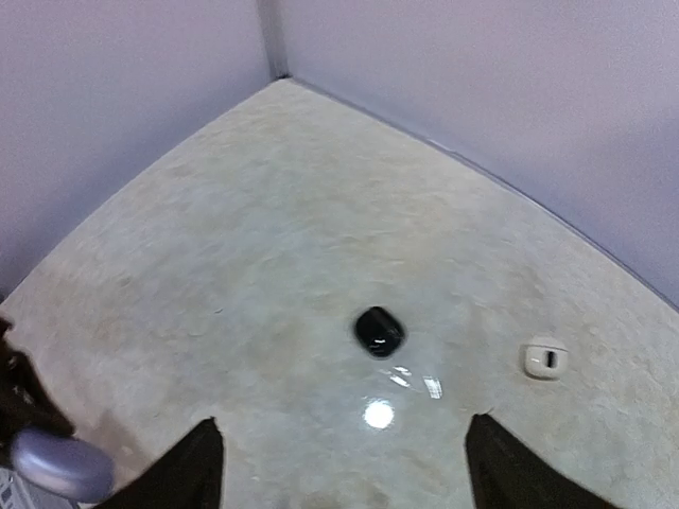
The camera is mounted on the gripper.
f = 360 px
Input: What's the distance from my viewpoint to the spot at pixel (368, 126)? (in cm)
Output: 57.6 cm
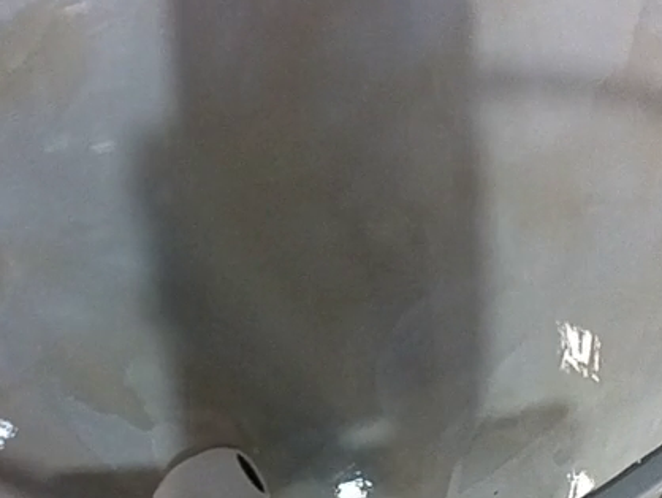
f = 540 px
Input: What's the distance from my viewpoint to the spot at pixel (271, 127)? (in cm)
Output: 6.3 cm
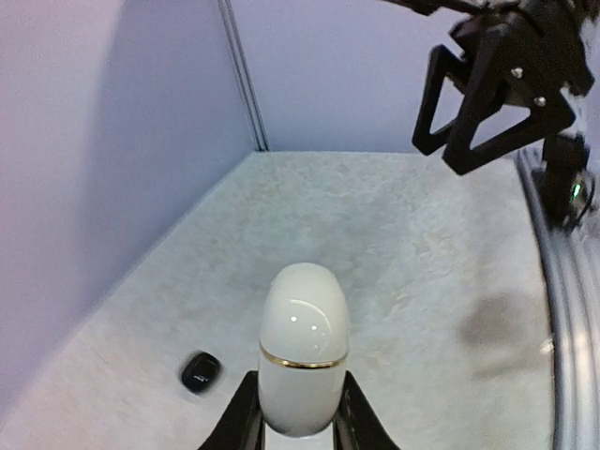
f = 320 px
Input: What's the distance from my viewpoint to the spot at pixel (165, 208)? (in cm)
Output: 67.1 cm
